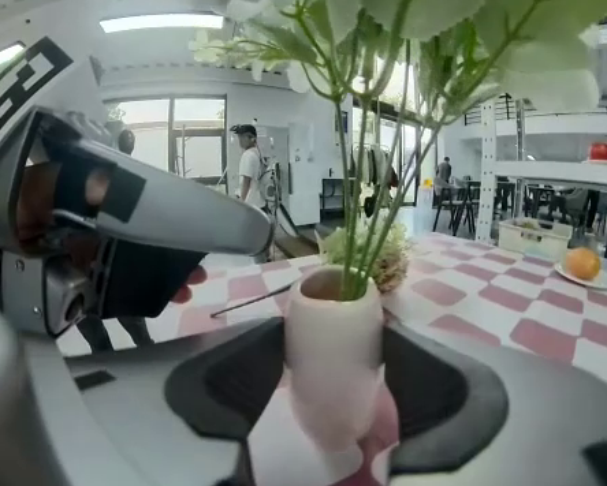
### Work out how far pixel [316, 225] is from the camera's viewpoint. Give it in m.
approx. 3.44 m

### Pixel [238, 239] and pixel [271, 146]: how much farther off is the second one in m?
approx. 2.80 m

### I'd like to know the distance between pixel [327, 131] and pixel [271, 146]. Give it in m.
approx. 1.14 m

